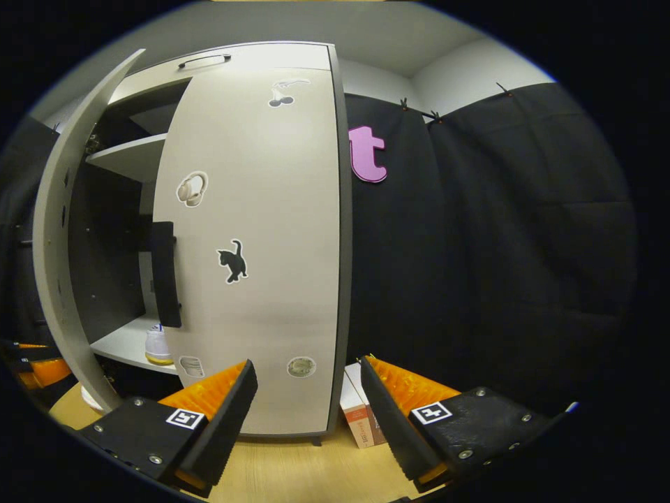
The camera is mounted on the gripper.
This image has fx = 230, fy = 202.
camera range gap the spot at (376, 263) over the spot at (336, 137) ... 62.1 cm
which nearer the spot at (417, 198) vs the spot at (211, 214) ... The spot at (211, 214)
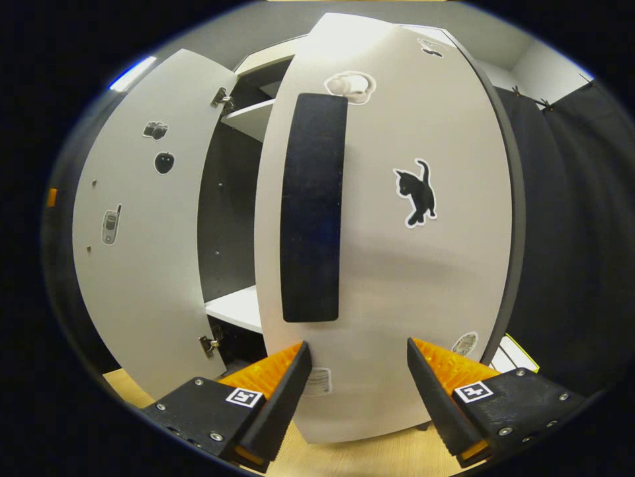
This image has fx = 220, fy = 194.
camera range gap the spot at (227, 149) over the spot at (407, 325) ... 31.4 cm
